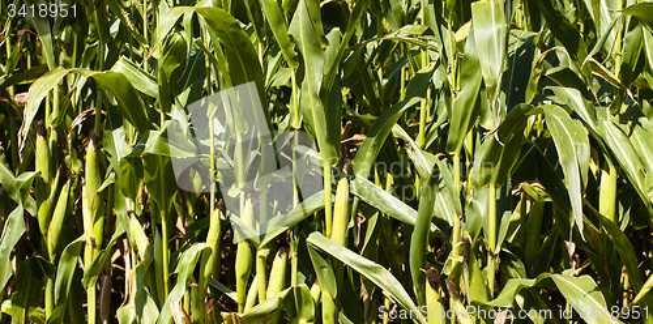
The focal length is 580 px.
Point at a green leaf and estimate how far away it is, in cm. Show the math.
Position in the image: (423, 233)
Edges: (418, 303), (434, 166)
Span in pixels = √((434 − 418)² + (303 − 166)²) = 138 px
Physical span ≈ 30.9 cm
Depth = focal length × physical span ÷ span in pixels = 580 × 30.9 ÷ 138 = 129.9 cm
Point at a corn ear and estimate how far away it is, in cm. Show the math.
Position in the image: (94, 188)
Edges: (92, 133), (98, 247)
Span in pixels = √((98 − 92)² + (247 − 133)²) = 114 px
Physical span ≈ 33.8 cm
Depth = focal length × physical span ÷ span in pixels = 580 × 33.8 ÷ 114 = 172.0 cm
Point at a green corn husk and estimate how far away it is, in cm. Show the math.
Position in the image: (58, 220)
Edges: (51, 258), (68, 180)
Span in pixels = √((68 − 51)² + (258 − 180)²) = 80 px
Physical span ≈ 24.5 cm
Depth = focal length × physical span ÷ span in pixels = 580 × 24.5 ÷ 80 = 177.6 cm
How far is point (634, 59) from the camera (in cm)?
141.6
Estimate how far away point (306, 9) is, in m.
1.297
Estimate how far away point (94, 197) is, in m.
1.711
